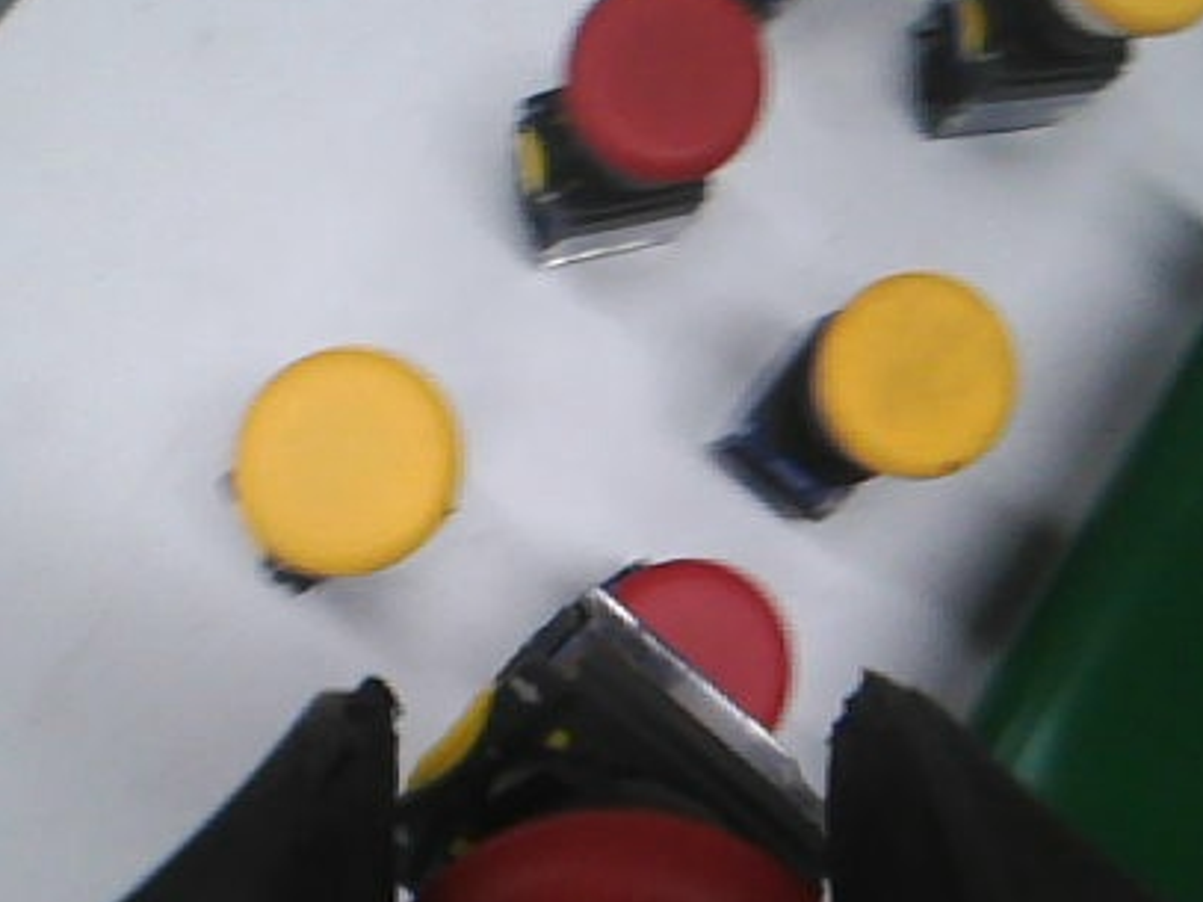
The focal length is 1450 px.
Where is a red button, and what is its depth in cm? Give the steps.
Pixel: (663, 87)
Edges: (568, 78), (764, 78)
Apparent size = 764 − 568 = 196 px
Actual size ≈ 3.6 cm
Distance from the camera = focal length × actual size ÷ apparent size = 1450 × 3.6 ÷ 196 = 26.6 cm
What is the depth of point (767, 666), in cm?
25.2
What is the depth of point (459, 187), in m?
0.33
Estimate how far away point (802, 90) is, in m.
0.35
